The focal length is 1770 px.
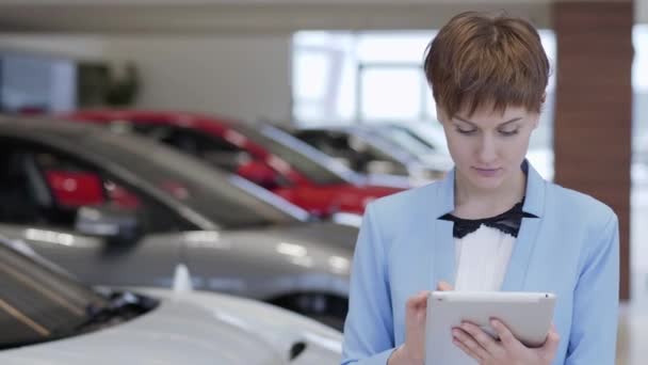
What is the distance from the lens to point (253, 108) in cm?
3010

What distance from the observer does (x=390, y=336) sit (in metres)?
3.07

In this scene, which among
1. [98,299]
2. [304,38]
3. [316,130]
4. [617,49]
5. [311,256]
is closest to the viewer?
[98,299]

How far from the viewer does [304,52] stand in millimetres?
31641

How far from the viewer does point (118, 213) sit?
7.48m

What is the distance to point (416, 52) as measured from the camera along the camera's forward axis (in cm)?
3093

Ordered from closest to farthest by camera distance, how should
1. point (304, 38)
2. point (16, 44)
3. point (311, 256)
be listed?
point (311, 256)
point (16, 44)
point (304, 38)

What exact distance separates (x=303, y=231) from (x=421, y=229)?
5019mm

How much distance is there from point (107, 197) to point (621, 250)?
498cm

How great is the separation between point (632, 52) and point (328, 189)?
7.88ft

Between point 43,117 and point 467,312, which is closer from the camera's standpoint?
point 467,312

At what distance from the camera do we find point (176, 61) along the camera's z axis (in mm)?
30599

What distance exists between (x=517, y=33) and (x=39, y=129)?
5.76 meters

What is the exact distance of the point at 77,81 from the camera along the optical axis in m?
30.3

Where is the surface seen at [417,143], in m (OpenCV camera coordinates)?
(1.14, -0.48, 21.67)

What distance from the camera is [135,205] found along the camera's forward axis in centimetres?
924

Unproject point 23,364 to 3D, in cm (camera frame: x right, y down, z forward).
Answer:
(-69, 42, 409)

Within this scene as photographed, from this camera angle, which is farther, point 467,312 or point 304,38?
point 304,38

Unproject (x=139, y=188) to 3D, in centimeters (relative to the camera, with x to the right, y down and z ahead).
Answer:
(-81, 3, 777)

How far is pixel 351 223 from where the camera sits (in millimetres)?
8621

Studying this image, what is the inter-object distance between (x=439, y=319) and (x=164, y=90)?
2833 centimetres

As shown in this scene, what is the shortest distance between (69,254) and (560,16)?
5940 millimetres

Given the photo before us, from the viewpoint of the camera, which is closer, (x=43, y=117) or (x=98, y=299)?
(x=98, y=299)
